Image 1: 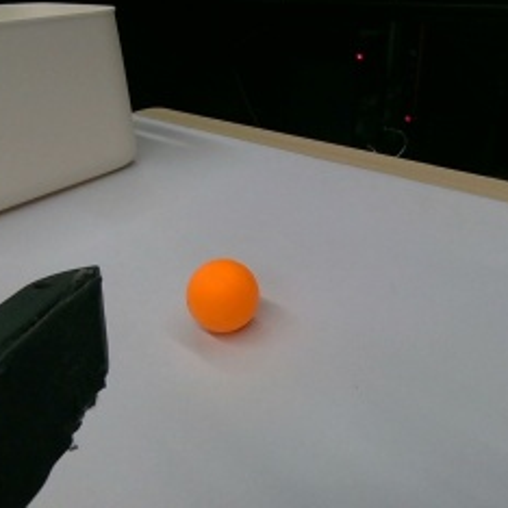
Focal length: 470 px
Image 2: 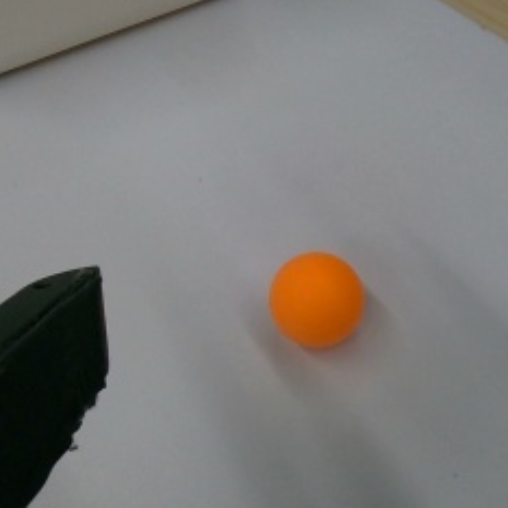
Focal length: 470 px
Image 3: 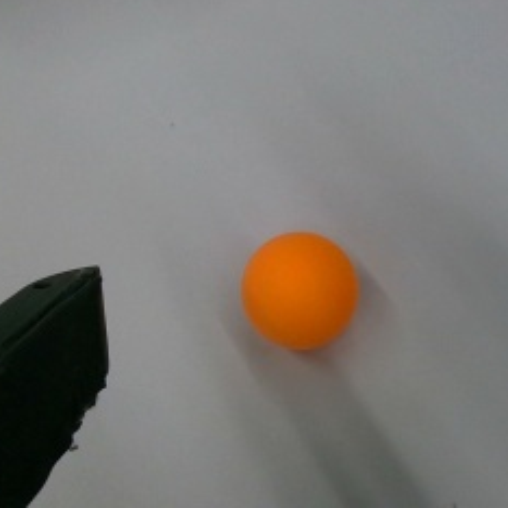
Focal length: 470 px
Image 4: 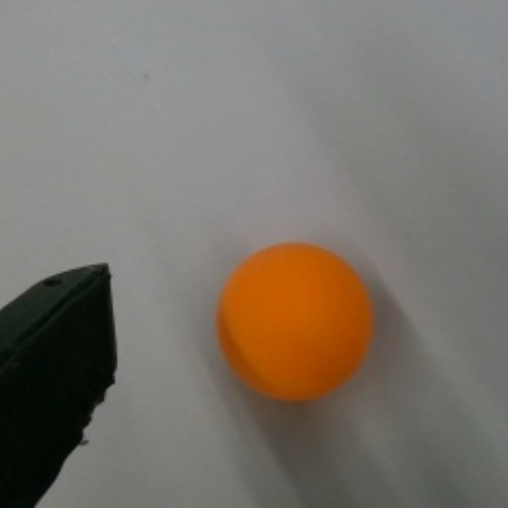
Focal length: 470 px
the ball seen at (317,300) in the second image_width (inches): 1.5
